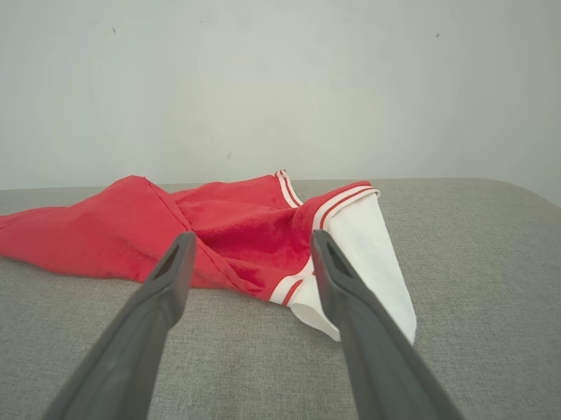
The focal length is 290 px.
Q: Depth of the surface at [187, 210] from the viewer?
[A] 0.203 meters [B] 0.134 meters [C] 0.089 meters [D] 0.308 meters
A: D
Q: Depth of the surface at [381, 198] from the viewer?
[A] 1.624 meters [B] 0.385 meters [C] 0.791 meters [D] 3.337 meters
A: B
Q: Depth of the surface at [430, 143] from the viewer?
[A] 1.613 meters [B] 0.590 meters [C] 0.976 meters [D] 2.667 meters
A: B
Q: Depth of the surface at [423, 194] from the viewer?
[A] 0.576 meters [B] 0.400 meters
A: B
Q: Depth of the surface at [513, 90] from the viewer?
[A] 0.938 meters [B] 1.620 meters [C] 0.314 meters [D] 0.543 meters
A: D
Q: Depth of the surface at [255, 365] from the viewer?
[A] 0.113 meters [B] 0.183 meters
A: B
